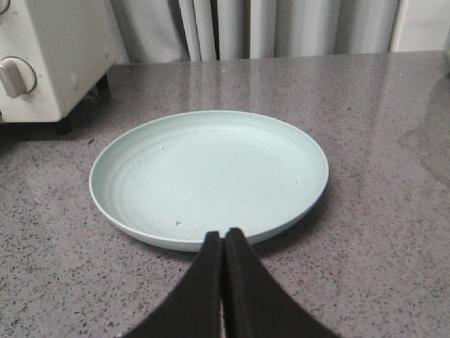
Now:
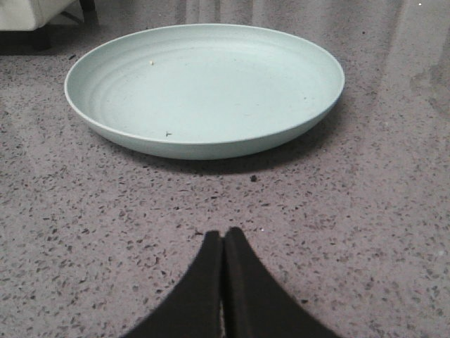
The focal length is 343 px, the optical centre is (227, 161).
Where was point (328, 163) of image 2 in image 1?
[318, 250]
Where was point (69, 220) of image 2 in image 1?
[97, 314]
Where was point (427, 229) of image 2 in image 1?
[402, 316]
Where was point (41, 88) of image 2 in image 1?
[65, 175]
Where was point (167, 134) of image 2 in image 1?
[177, 223]
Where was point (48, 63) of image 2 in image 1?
[69, 148]
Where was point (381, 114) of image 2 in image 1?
[364, 197]
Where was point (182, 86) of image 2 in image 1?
[189, 172]
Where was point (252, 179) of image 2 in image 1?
hidden
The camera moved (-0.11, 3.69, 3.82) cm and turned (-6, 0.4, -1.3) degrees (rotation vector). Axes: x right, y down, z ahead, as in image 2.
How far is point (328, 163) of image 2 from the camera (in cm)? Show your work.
Match in image 1: (318, 250)
Lens distortion: small
With the camera's turn undone = (318, 250) rotated by (6, -0.4, 1.3) degrees = (312, 214)
Disparity in y = 214 − 163 = 51 px
Pixels from centre = 214 − 161 = 53 px
Depth = (focal length × move down − pixels from centre × move ahead) / disparity = (343 × 3.69 − 53 × 3.82) / 51 = (1265.67 − 202.46) / 51 = 1063.21 / 51 = 20.8 cm
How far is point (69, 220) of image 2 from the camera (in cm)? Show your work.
Match in image 1: (97, 314)
Lens distortion: small
With the camera's turn undone = (97, 314) rotated by (6, -0.4, 1.3) degrees = (96, 270)
Disparity in y = 270 − 220 = 50 px
Pixels from centre = 270 − 161 = 109 px
Depth = (focal length × move down − pixels from centre × move ahead) / disparity = (343 × 3.69 − 109 × 3.82) / 50 = (1265.67 − 416.38) / 50 = 849.29 / 50 = 17.0 cm
